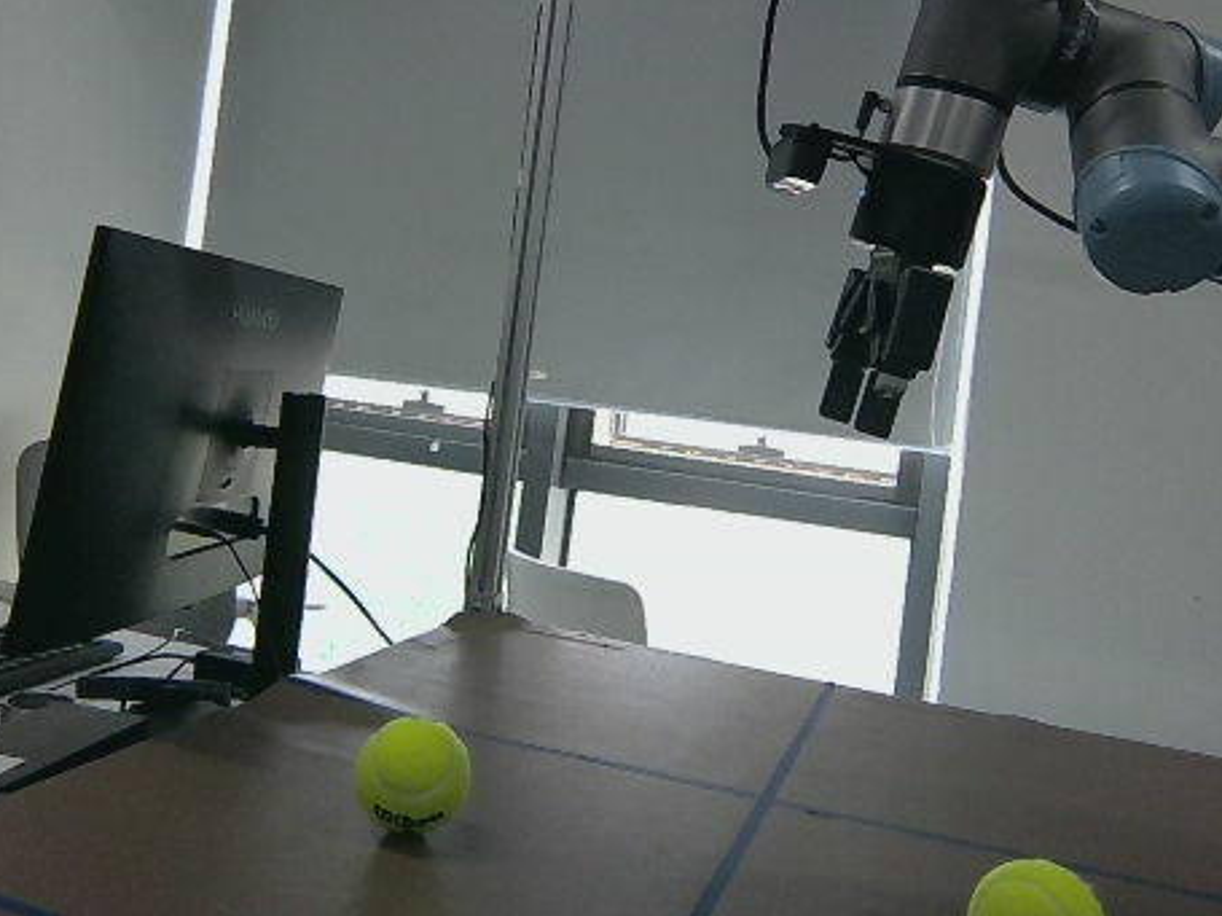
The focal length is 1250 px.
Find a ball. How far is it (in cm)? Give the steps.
Position in the image: (1035, 909)
Edge pixels: (968, 910), (1102, 910)
Apparent span = 1102 − 968 = 134 px
Physical span ≈ 6.6 cm
Depth = focal length × physical span / apparent span = 1250 × 6.6 / 134 = 61.6 cm
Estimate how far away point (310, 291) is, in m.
1.277
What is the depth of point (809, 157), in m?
0.855
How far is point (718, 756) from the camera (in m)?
0.966
